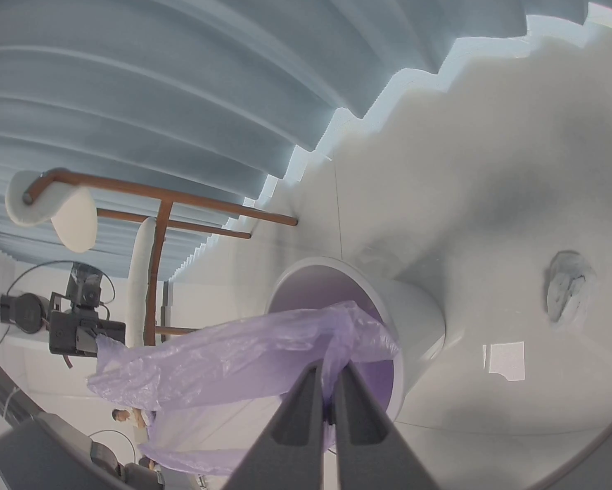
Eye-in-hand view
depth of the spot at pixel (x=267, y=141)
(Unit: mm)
672

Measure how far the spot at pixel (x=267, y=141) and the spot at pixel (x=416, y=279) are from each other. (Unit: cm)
60.7

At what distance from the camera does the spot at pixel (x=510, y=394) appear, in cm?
19.4

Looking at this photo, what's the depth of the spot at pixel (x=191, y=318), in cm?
162.9

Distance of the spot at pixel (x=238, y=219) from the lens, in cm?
109.5

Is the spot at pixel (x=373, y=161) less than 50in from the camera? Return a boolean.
True

